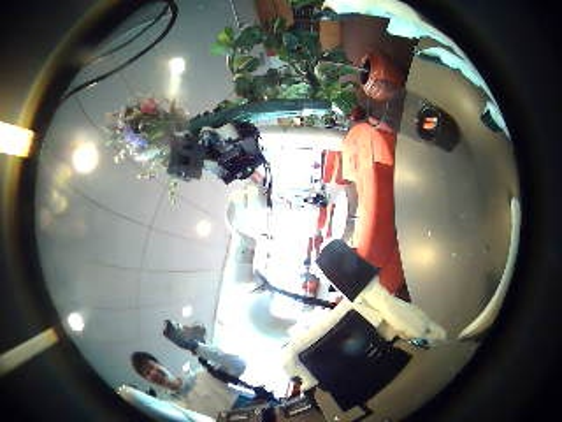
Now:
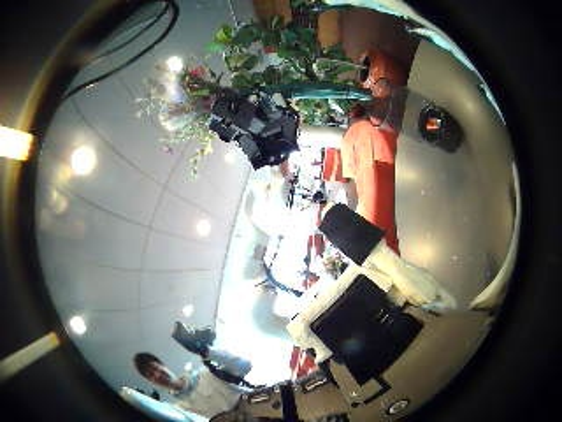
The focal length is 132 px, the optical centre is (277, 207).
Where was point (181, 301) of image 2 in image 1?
[181, 301]
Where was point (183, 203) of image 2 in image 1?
[184, 203]
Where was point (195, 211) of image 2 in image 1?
[196, 212]
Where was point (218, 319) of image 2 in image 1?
[217, 320]
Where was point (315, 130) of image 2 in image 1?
[316, 133]
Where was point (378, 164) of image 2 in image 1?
[378, 165]
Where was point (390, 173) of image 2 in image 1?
[390, 174]
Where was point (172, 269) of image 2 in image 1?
[172, 269]
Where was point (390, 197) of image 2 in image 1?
[390, 198]
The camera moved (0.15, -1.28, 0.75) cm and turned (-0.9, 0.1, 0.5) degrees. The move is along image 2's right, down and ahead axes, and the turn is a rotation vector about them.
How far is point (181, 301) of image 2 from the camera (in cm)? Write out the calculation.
Match in image 1: (181, 301)
Lens distortion: too large to triangulate
Estimated depth ≈ 168.1 cm
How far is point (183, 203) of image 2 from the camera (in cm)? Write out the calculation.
Match in image 1: (184, 203)
Lens distortion: too large to triangulate
Estimated depth ≈ 178.2 cm
